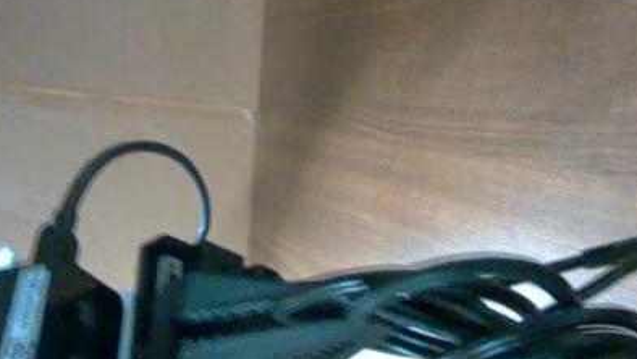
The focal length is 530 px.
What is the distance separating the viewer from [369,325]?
18.3 cm

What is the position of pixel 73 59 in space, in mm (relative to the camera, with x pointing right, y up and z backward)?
(-350, 172, -807)

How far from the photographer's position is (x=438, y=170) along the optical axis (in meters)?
0.538

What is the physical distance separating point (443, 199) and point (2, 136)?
0.626 metres

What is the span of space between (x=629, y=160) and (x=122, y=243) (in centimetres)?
76.1

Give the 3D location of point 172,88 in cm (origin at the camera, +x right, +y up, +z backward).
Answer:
(-23.0, 14.4, -87.8)

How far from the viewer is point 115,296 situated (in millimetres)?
207

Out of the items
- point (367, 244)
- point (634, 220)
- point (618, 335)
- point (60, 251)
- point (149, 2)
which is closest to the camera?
point (618, 335)

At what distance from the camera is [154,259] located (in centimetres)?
23.6

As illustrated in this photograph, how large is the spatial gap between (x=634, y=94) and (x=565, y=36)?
80 millimetres

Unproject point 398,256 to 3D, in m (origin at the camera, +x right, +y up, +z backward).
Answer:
(0.093, -0.088, -0.594)

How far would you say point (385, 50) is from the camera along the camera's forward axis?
2.037 ft

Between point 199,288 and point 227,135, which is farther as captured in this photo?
point 227,135

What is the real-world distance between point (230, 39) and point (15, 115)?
33.6 centimetres

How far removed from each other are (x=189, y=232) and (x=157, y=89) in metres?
0.242

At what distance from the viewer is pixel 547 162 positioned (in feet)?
1.383

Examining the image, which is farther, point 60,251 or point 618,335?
point 60,251

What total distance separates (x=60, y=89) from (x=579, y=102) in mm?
707

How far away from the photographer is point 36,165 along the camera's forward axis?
31.79 inches

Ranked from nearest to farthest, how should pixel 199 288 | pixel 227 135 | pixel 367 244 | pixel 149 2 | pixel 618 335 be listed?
pixel 618 335 → pixel 199 288 → pixel 367 244 → pixel 149 2 → pixel 227 135

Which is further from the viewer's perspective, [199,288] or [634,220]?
[634,220]

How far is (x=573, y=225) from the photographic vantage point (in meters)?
0.398

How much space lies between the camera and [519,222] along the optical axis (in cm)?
44.5
